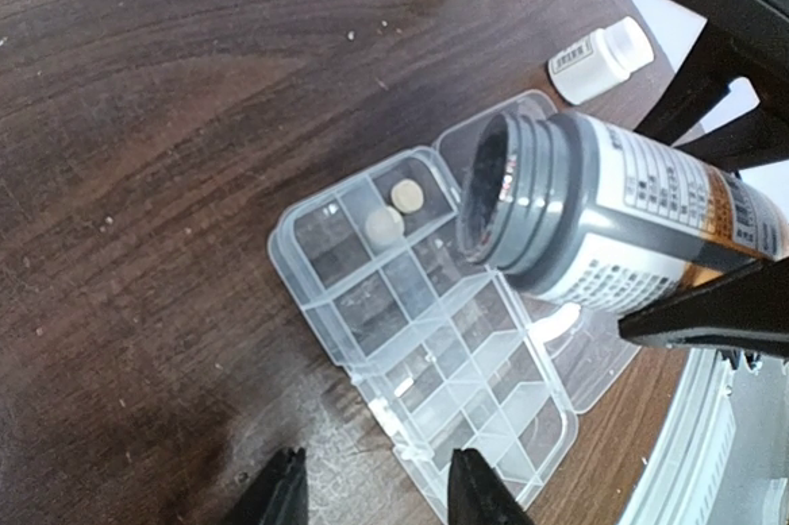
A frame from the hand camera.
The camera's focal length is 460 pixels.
In a y-up frame laid over the photo, is the y component of the offset vector from the bottle located at (595, 215) toward the cap located at (627, 42) negative or positive?
positive
As a diptych made by cutting this image in two, which panel shows the bottle located at (595, 215), right or left?
right
To spot the bottle located at (595, 215) near the end of an edge-to-edge sweep of the photo, should the sweep begin at the left or right edge?
left
After a quarter turn clockwise of the image, which of the cap located at (627, 42) or the bottle located at (595, 215) lies closer to the right edge?
the cap
